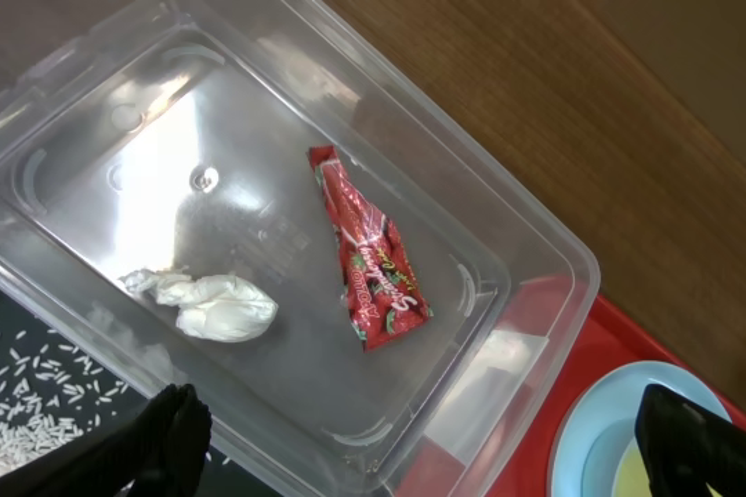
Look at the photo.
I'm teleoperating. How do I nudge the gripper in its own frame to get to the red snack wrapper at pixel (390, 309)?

Measured from the fingertips in the end effector's frame, the red snack wrapper at pixel (390, 309) lies 22 mm left, 95 mm down and 179 mm forward.

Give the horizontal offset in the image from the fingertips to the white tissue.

Measured sideways from the fingers, the position of the white tissue is 108 mm left.

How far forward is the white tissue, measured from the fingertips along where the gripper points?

The fingertips would come level with the white tissue after a forward move of 136 mm.

